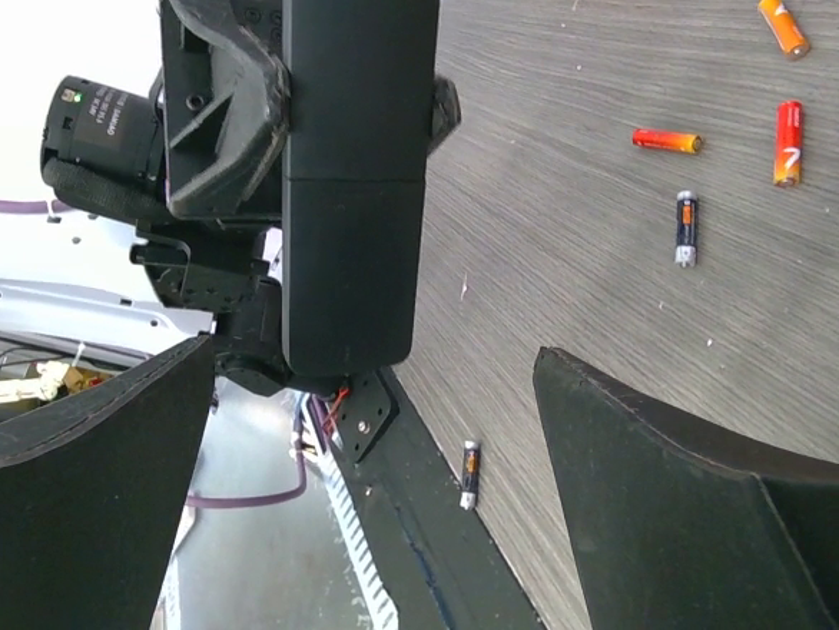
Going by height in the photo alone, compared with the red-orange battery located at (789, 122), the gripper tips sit lower.
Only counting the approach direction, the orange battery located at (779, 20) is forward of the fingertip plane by 21cm.
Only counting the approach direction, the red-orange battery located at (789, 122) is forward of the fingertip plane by 15cm.
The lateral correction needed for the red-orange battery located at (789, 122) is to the right.
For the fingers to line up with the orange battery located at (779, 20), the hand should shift 21cm right.
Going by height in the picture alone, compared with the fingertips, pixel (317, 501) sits lower.
